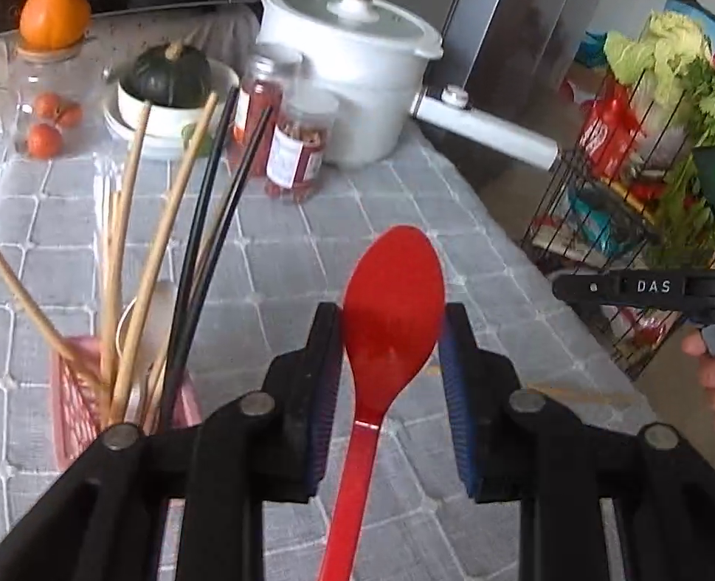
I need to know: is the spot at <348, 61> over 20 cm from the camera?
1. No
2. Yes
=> 2.
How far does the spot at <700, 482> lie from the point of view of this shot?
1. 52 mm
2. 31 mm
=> 1.
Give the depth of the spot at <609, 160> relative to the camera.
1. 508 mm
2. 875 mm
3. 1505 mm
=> 1.
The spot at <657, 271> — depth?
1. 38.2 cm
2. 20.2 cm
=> 2.
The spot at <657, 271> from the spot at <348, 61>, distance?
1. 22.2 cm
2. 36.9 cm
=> 2.
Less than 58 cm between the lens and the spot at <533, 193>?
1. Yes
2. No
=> 2.
